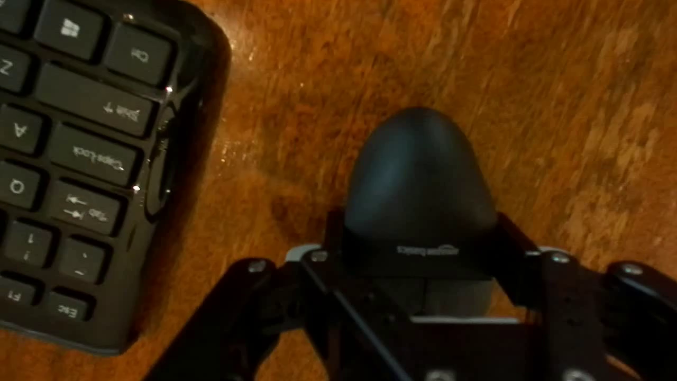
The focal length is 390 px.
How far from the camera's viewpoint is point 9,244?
137mm

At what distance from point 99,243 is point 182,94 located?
6.2cm

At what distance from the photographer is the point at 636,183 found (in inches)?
6.74

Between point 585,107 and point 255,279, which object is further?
point 585,107

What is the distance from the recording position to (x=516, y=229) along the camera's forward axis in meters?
0.147

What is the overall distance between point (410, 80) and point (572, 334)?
0.109 meters

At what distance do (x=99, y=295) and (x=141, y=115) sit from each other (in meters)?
0.069

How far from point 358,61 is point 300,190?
0.188 ft

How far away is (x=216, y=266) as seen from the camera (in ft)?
0.550

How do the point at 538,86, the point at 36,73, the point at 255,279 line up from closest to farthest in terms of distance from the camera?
1. the point at 255,279
2. the point at 36,73
3. the point at 538,86

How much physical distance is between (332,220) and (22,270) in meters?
0.114

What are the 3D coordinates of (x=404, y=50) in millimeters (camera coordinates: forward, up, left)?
(155, 57, -25)

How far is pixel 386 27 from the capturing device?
154 mm

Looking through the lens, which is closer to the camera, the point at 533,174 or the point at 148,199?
the point at 148,199

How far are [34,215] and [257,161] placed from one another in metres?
0.081

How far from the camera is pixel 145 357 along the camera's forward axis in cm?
17.4

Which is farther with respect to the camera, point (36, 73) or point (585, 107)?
point (585, 107)

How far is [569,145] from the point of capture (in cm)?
16.6

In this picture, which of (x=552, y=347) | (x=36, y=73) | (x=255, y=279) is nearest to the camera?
(x=552, y=347)

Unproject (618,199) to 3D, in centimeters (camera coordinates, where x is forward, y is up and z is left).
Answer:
(17.2, -0.3, -12.3)

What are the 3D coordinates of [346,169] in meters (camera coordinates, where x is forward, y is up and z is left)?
(0.163, 0.009, -0.002)

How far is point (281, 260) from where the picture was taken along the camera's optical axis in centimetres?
16.9

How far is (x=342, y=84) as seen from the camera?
157mm
